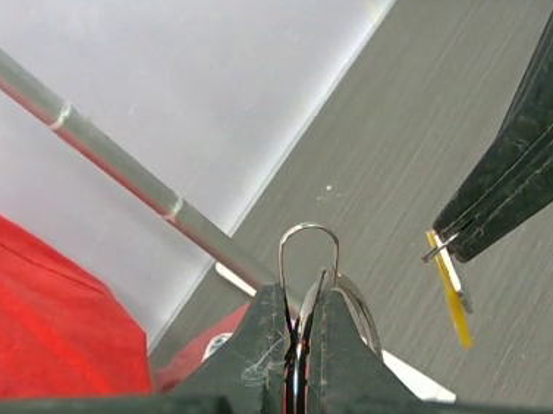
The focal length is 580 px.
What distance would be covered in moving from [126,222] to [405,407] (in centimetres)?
73.3

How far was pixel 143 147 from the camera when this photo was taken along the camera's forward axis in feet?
2.39

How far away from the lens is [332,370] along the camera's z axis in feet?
0.29

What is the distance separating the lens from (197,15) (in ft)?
2.39

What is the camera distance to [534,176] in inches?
4.69

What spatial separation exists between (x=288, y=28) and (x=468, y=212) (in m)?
0.73

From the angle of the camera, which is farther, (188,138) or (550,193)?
(188,138)

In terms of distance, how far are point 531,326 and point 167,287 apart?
0.48 m

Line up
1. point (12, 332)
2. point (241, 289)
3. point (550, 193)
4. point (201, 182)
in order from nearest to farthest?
point (550, 193) → point (12, 332) → point (241, 289) → point (201, 182)

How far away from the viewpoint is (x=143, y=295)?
30.69 inches

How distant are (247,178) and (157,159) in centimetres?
14.4

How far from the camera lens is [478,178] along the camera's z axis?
12.8 cm

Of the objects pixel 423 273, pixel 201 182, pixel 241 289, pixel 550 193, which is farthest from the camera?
pixel 201 182

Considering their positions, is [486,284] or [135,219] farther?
[135,219]

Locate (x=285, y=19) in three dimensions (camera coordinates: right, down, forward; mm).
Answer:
(13, -259, 811)

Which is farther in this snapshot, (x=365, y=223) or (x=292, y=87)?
(x=292, y=87)

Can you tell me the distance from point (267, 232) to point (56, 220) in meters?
0.26

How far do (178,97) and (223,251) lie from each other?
302 mm

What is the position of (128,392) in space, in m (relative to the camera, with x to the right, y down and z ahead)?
(-0.130, 0.164, 0.505)

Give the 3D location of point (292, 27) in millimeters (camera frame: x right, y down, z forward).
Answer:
(23, -253, 823)

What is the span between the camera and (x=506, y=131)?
0.392ft

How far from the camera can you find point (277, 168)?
2.744 ft

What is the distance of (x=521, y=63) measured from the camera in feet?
2.25
